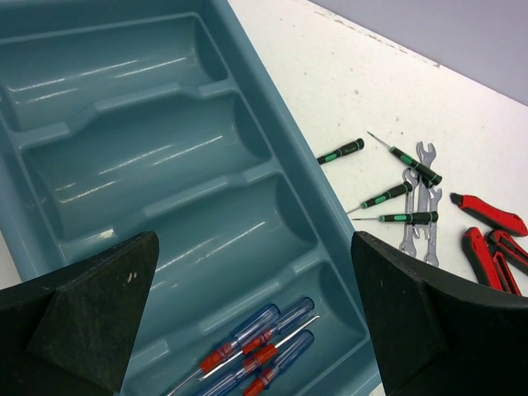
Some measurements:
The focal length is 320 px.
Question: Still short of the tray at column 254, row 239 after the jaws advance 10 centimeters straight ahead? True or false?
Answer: True

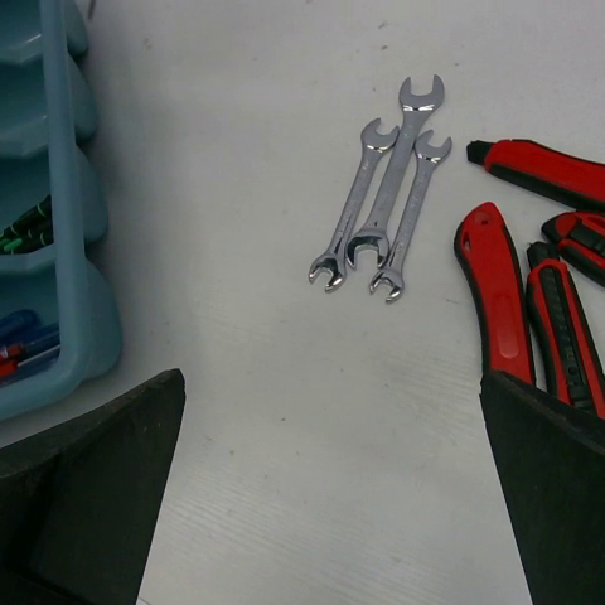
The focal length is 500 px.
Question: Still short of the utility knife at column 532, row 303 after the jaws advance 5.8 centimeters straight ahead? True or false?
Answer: True

